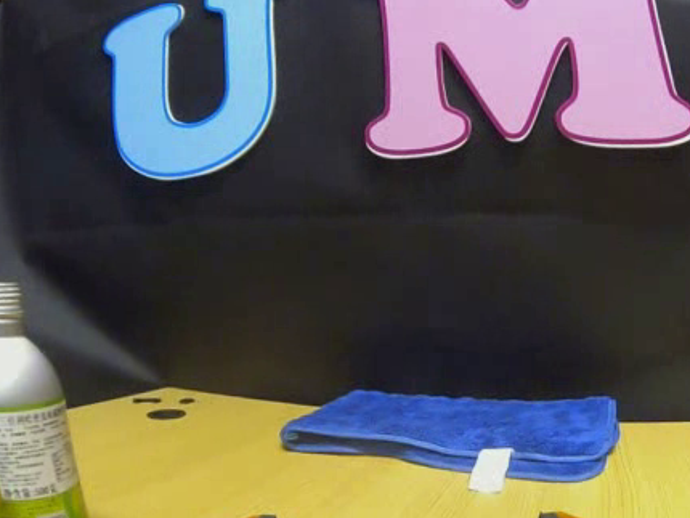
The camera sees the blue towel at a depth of 429 mm.
